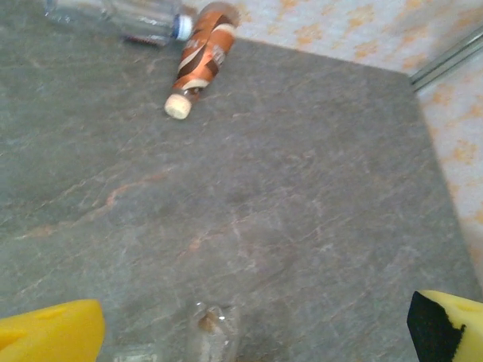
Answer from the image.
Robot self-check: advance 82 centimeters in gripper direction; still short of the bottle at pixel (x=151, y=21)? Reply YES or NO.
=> NO
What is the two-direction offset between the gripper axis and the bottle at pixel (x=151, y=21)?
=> left by 14.2 centimeters, then up by 9.6 centimeters
